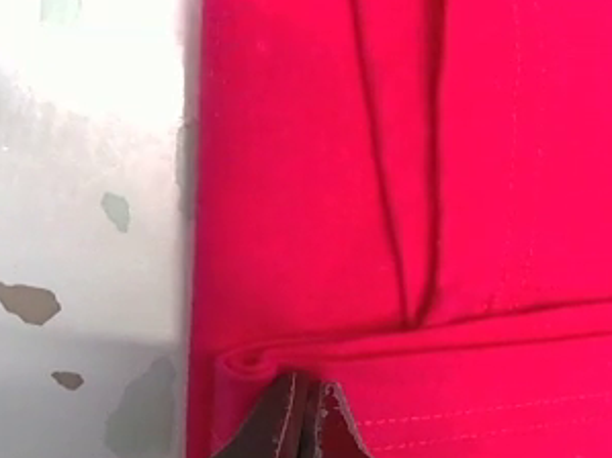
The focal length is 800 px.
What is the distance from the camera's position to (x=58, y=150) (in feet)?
0.435

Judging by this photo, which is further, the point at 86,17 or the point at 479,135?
the point at 479,135

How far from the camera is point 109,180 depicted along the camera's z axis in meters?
0.137

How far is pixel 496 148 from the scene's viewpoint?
16.2 centimetres

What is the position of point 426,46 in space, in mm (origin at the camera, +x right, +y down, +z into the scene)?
(23, -35, 153)

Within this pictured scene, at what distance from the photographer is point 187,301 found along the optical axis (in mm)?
146

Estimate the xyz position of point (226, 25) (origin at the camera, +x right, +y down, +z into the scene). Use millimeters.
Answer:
(-13, -34, 138)

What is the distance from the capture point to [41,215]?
133 mm

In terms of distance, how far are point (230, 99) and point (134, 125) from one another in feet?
0.056

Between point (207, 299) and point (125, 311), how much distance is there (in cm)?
1.5

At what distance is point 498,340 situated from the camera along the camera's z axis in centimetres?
17.1

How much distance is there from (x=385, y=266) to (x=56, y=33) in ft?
0.241

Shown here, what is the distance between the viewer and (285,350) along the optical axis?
15.2 centimetres

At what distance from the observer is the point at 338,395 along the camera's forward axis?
0.130 meters

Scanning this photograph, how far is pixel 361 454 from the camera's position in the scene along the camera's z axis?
102 millimetres

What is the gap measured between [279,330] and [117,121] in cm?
4.8

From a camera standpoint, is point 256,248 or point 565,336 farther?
point 565,336

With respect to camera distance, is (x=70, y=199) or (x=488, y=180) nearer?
(x=70, y=199)

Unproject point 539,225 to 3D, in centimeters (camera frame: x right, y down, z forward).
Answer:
(5.1, -0.1, 17.0)

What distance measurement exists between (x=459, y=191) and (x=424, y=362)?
1.42 inches

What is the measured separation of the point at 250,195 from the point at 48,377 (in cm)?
4.7
